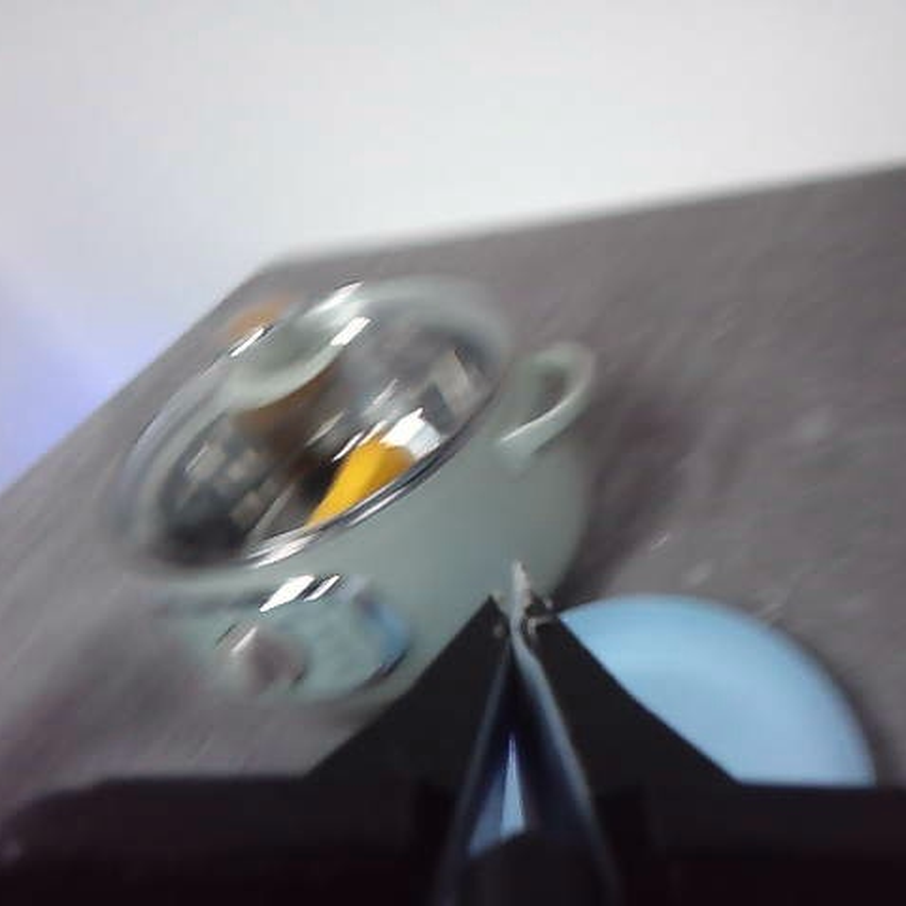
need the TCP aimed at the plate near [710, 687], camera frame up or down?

down

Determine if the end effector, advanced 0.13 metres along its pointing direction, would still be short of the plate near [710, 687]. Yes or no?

yes

